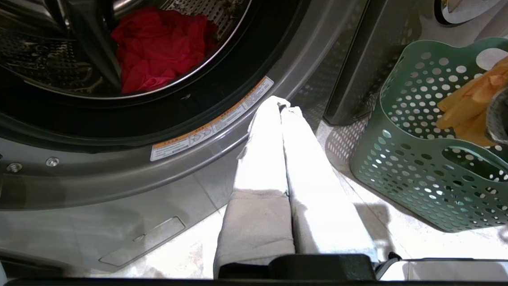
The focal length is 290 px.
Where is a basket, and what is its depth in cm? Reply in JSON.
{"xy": [413, 155], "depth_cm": 56.2}
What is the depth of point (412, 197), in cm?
67.1
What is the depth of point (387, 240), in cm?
72.1
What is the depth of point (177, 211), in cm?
60.3
